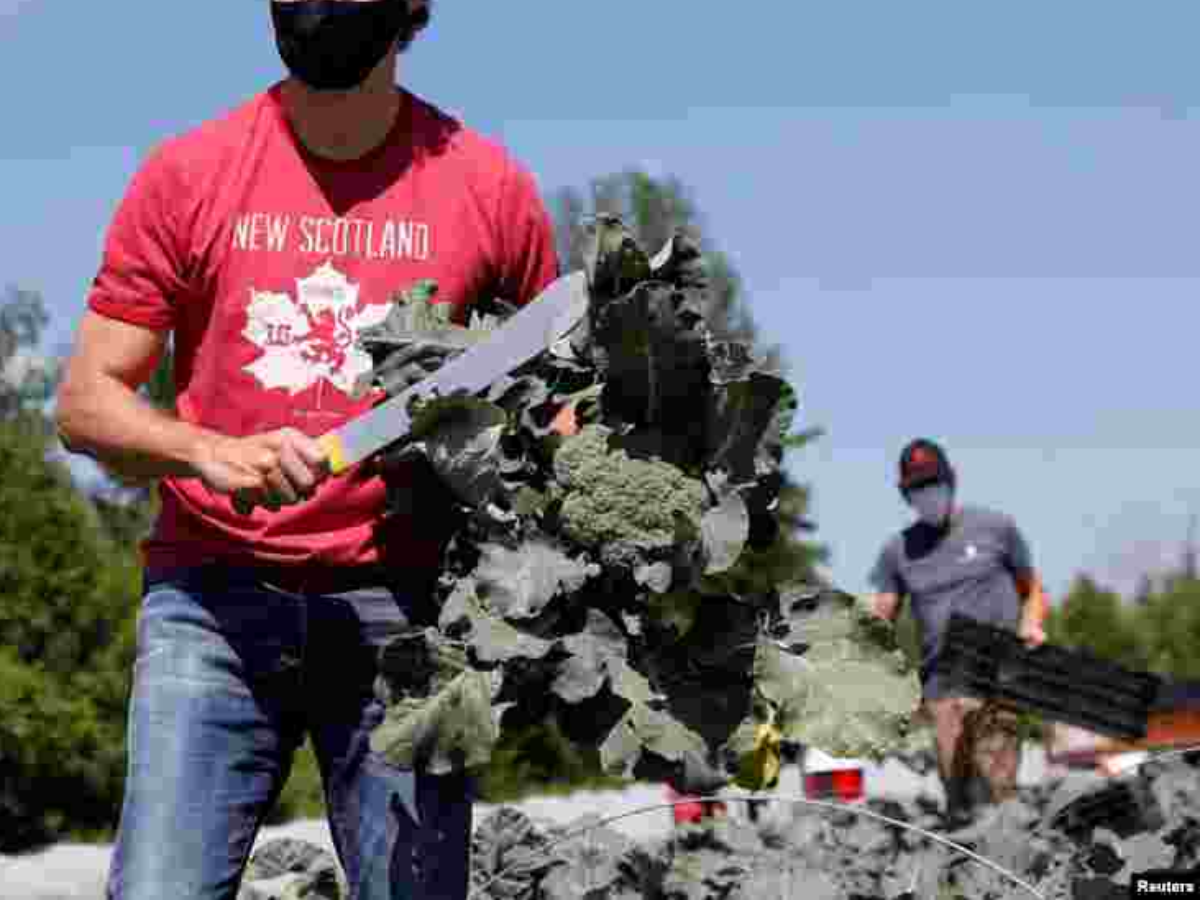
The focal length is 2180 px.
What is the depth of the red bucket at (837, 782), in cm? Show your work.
Opposite edges: (803, 785), (864, 784)
Actual size ~ 24.6 cm
Size in the image = sqrt((864 - 803)**2 + (785 - 784)**2) = 61 px
Depth = focal length * actual size / size in the image = 2180 * 24.6 / 61 = 879.1 cm
